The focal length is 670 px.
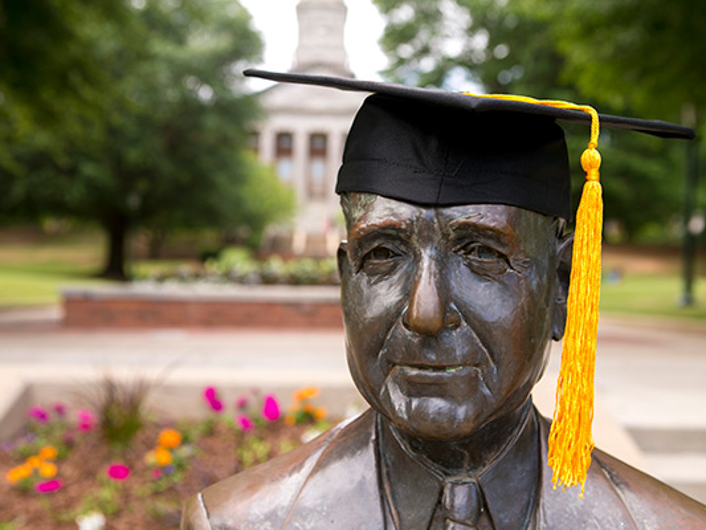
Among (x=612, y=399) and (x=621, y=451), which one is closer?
(x=621, y=451)

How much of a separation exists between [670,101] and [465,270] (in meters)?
11.3

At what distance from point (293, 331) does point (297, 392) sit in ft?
20.5

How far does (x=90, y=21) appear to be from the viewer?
39.0ft

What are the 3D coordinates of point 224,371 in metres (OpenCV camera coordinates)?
(-0.93, 0.77, 4.82)

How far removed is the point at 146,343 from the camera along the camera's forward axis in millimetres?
8944

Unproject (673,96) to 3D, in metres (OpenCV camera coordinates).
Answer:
(5.15, -2.72, 10.84)

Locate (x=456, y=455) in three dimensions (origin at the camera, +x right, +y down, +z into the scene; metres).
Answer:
(0.21, 0.39, 1.37)

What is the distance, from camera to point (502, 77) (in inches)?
956

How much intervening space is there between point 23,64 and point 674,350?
10462mm

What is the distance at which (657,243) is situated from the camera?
4028cm

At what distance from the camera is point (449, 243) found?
1261 mm

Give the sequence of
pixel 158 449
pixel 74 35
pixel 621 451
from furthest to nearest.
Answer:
pixel 74 35
pixel 158 449
pixel 621 451

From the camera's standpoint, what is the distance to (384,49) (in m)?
23.5

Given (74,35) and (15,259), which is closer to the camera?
(74,35)

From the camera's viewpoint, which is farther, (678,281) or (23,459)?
(678,281)

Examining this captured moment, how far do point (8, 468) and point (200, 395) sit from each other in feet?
3.83

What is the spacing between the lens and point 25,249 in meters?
33.7

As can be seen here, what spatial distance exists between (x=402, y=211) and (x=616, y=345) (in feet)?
31.7

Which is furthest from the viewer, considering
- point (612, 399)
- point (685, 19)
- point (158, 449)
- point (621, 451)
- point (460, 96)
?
point (685, 19)

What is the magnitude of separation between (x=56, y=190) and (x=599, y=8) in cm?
1771

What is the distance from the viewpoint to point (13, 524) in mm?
3226

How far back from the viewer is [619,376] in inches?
278
